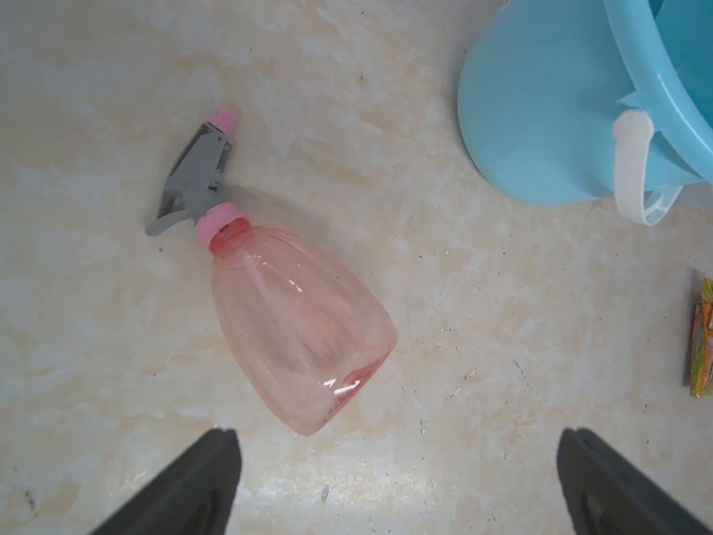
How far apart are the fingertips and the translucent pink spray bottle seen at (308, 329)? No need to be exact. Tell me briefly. About 103 mm straight-line.
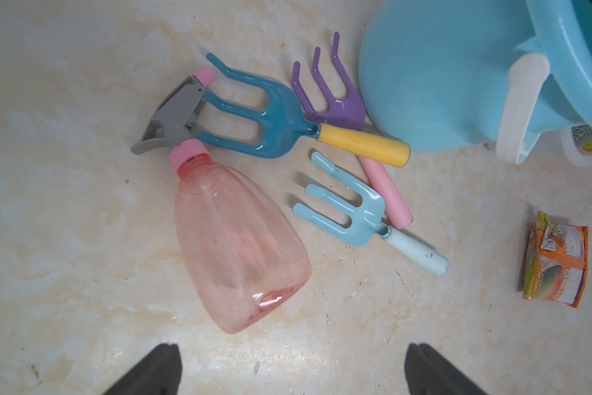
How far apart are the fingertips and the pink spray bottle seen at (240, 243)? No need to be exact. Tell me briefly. About 83 mm straight-line.
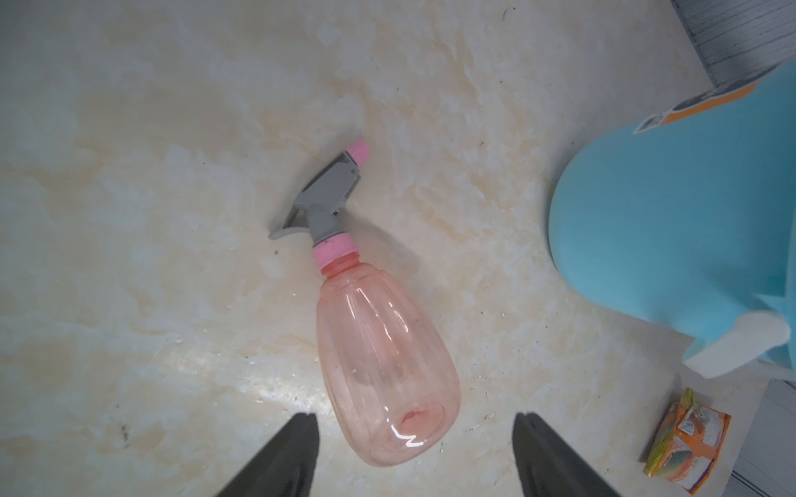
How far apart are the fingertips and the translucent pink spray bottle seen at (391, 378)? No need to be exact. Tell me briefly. About 73 mm straight-line.
